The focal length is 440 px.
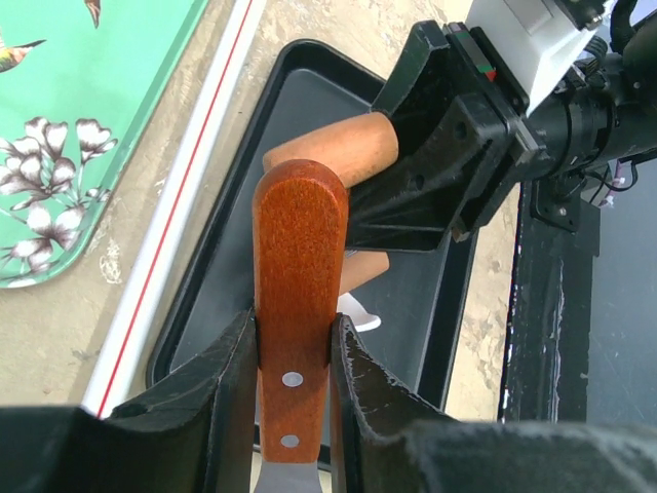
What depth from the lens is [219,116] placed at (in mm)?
341

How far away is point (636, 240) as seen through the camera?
57.4 cm

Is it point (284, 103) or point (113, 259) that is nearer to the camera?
point (113, 259)

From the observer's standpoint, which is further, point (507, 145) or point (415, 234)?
point (415, 234)

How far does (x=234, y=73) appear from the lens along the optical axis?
354 mm

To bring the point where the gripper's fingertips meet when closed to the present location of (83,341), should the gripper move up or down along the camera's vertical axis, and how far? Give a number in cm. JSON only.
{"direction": "down", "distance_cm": 3.8}

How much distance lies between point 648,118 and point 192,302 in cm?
29.7

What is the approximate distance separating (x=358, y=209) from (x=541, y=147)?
0.085 metres

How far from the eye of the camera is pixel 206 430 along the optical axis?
2.66 inches

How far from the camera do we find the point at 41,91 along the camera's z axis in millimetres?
309

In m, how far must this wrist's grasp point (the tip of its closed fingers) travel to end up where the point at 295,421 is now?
0.036

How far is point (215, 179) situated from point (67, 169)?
0.105 meters

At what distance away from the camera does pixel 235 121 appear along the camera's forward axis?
373 millimetres

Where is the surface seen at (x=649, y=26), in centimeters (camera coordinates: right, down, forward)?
(14.4, -9.9, 20.0)

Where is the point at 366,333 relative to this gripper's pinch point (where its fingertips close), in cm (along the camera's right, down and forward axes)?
(4.4, 5.0, 23.6)

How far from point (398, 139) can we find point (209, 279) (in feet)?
0.615

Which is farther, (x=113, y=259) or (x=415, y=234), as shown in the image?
(x=113, y=259)

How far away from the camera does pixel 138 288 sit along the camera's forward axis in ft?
0.943

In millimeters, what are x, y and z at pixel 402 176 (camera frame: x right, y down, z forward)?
(35, -33, 207)

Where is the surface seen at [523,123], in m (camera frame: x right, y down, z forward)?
(0.078, -0.049, 0.178)

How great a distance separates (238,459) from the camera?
0.096 metres

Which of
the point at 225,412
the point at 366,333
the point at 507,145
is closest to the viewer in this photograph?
the point at 225,412

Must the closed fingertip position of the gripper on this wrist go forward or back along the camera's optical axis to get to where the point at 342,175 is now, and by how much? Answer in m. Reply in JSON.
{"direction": "forward", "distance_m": 0.050}

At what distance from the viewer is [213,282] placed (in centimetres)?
33.6

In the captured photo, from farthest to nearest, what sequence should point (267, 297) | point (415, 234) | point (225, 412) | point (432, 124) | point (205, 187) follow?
point (205, 187) → point (415, 234) → point (432, 124) → point (267, 297) → point (225, 412)

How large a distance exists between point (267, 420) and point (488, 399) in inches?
13.29

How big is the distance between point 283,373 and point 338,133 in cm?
10.9
